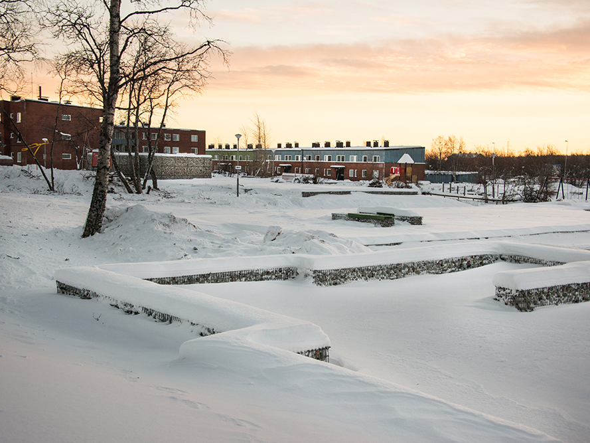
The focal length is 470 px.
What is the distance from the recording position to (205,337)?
4.24 m

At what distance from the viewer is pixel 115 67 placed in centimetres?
1111

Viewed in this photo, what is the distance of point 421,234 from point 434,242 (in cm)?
44

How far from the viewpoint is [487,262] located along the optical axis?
1041 cm

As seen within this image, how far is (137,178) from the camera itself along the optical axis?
25616 millimetres

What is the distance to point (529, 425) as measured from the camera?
157 inches

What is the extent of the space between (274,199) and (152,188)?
7427 millimetres

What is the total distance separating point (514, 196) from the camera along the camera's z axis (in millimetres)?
34082

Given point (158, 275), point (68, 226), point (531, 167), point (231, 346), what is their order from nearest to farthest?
point (231, 346) < point (158, 275) < point (68, 226) < point (531, 167)

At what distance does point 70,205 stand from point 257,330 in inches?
566

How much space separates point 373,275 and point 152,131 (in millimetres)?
52226

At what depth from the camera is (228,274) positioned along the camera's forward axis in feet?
26.8

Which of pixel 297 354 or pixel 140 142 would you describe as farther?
pixel 140 142

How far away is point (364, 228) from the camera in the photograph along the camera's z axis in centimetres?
1626

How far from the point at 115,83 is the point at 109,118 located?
0.84 metres

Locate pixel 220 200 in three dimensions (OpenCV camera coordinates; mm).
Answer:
(-3865, -1103, 24362)

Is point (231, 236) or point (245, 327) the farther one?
point (231, 236)

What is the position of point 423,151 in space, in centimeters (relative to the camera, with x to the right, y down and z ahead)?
(1757, -955, 6424)

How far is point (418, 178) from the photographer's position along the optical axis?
65.1 m

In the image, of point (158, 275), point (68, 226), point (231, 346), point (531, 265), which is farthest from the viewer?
point (68, 226)

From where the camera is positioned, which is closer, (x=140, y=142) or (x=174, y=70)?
(x=174, y=70)

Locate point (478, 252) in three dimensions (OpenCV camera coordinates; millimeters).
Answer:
(4033, 687, 10310)

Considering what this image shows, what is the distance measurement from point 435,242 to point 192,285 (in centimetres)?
826
